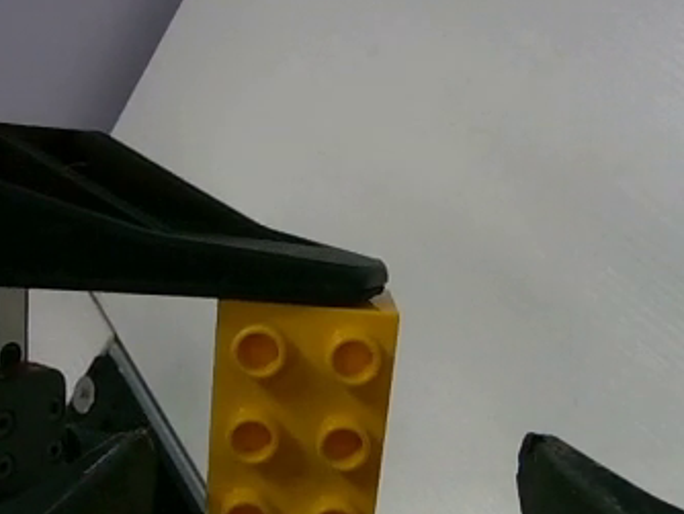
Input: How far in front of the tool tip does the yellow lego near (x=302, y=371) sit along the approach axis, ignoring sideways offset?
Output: 6 millimetres
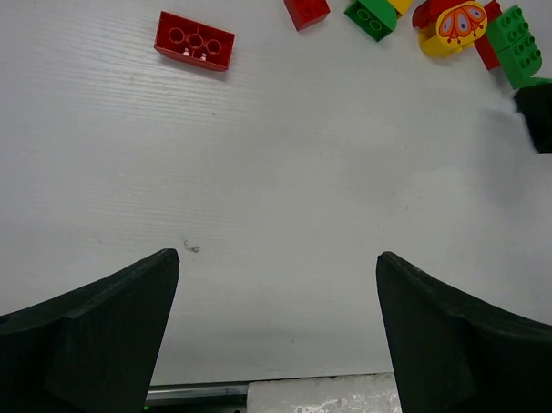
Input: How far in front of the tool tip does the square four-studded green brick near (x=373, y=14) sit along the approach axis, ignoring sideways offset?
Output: 278 millimetres
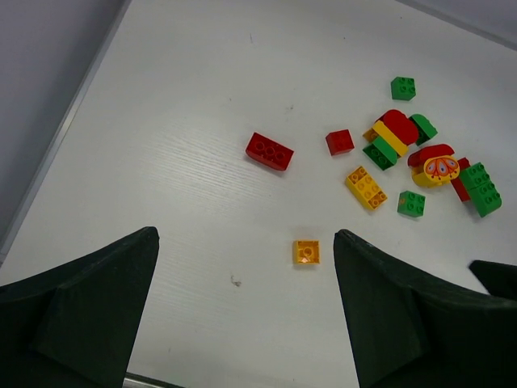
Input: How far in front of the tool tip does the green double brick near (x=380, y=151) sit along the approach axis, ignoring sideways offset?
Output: 268 millimetres
